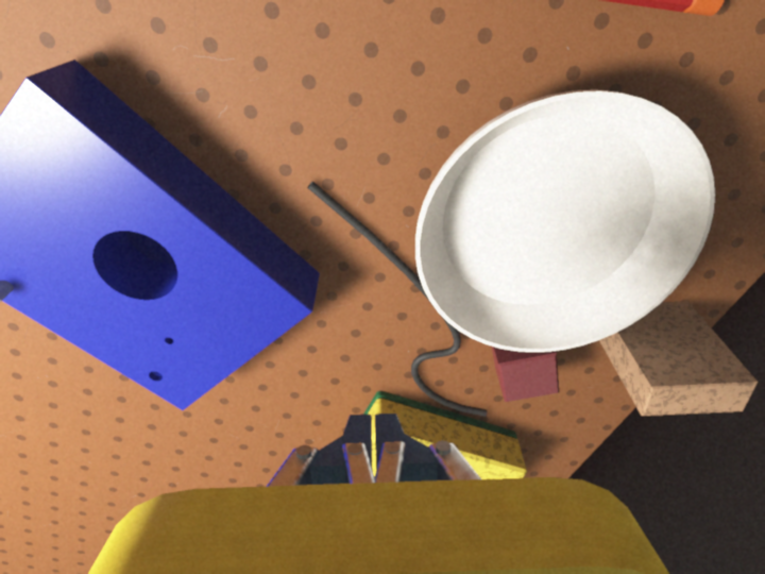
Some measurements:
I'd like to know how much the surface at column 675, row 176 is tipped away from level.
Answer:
50°
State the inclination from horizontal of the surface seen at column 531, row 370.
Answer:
0°
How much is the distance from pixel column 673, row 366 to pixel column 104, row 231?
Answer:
273 mm
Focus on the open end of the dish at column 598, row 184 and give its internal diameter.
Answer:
130 mm
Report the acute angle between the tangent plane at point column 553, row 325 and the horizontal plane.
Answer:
56°
